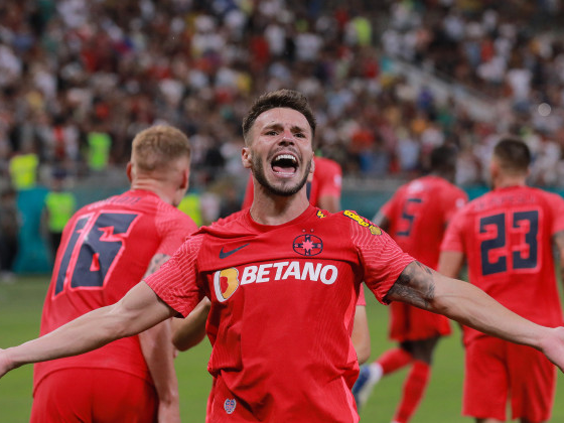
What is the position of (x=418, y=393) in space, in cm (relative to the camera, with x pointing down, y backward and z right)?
(156, -1611, 117)

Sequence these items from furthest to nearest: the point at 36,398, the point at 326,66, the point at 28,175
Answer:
the point at 326,66 > the point at 28,175 > the point at 36,398

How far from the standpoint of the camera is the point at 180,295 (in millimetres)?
7434

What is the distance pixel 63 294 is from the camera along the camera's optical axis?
9078 millimetres

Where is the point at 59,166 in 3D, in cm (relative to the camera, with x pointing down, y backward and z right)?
(-101, -4216, -498)

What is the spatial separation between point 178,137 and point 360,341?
163cm

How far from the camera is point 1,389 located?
19.6 meters

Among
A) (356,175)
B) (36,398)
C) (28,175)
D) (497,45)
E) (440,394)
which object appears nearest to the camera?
(36,398)

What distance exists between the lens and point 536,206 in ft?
42.1

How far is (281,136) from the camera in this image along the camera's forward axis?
7.54 metres

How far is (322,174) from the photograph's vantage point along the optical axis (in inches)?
655

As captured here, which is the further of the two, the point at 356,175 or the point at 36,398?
the point at 356,175

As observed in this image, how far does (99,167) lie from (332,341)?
36.1 meters

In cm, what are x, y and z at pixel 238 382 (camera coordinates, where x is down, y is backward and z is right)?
(66, -723, -17)

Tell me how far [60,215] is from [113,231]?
31804mm

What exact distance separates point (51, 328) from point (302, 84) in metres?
47.5

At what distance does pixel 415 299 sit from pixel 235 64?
157 ft

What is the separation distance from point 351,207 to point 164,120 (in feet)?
17.9

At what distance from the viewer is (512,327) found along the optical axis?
6.97 metres

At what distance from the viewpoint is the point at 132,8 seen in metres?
54.1

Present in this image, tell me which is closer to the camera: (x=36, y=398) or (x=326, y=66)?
(x=36, y=398)

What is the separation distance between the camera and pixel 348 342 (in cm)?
750

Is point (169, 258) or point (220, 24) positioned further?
point (220, 24)
